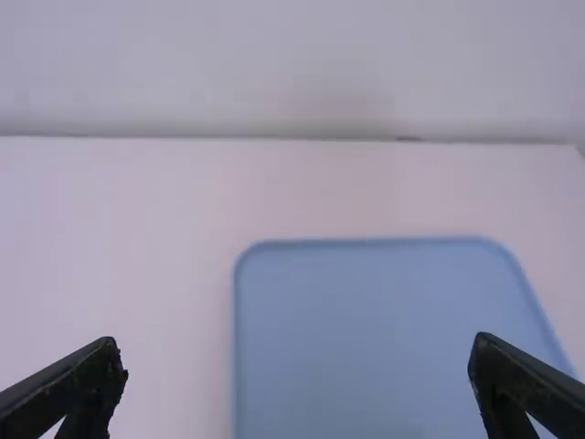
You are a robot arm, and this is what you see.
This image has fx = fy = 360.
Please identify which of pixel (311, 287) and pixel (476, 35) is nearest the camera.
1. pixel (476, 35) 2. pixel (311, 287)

2.

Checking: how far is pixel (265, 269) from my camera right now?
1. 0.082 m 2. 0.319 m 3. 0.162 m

2.

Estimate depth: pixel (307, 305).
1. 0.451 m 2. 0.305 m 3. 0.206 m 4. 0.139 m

2.

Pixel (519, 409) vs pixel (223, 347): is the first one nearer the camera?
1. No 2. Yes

2.

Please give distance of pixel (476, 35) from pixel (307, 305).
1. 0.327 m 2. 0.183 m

1.

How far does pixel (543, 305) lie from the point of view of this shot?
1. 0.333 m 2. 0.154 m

1.

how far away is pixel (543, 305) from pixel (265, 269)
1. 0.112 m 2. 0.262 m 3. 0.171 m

2.

